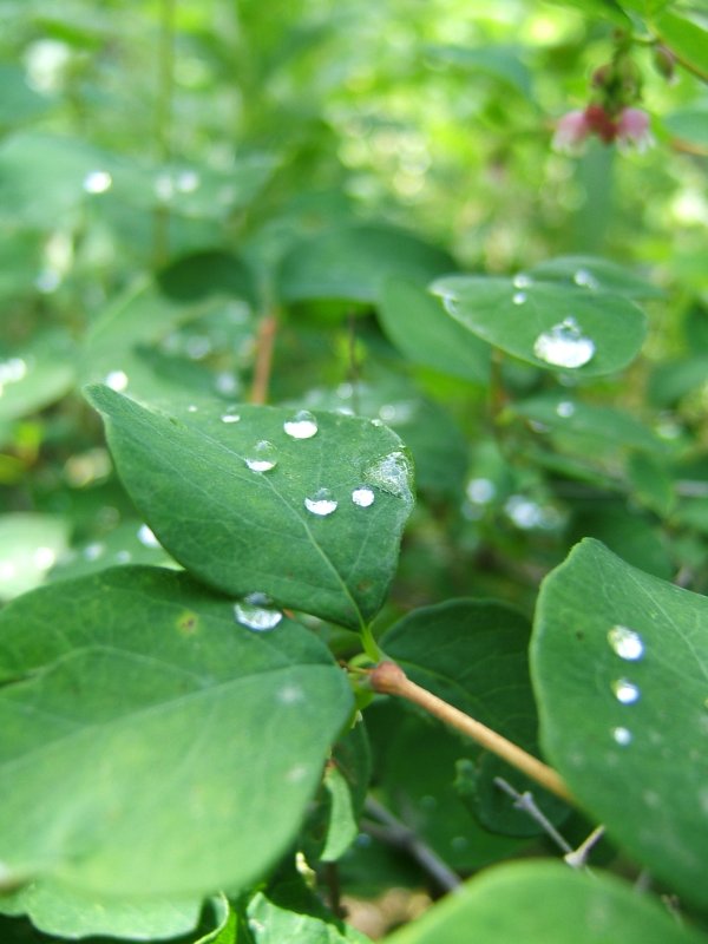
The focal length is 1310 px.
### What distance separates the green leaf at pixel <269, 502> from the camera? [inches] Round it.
5 in.

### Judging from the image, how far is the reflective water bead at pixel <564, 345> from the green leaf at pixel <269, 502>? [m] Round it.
0.04 m.

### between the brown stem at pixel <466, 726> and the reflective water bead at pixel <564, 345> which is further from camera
The reflective water bead.

